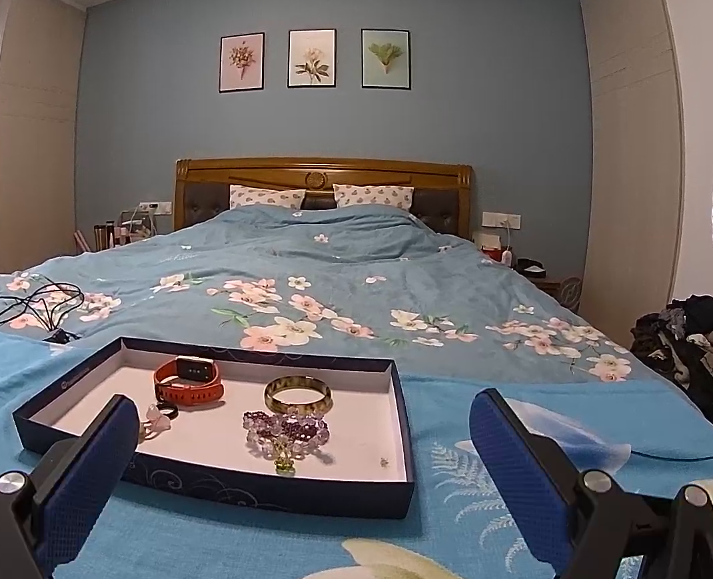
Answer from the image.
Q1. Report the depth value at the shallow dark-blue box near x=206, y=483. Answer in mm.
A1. 224 mm, roughly.

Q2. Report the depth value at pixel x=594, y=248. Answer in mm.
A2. 2329 mm, roughly.

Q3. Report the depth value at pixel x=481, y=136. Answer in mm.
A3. 2291 mm, roughly.

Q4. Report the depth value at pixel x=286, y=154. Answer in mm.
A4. 2370 mm, roughly.

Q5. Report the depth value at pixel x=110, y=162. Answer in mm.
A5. 2407 mm, roughly.

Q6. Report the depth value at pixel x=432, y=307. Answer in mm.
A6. 1046 mm, roughly.

